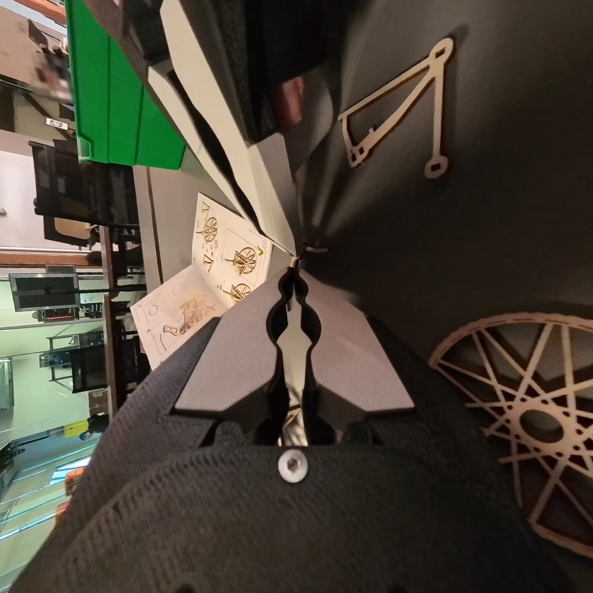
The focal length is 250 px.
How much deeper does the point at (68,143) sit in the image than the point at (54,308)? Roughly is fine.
93cm
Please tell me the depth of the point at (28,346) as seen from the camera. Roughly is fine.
464cm
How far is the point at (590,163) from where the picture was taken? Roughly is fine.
6cm
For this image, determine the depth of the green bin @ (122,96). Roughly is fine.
23cm
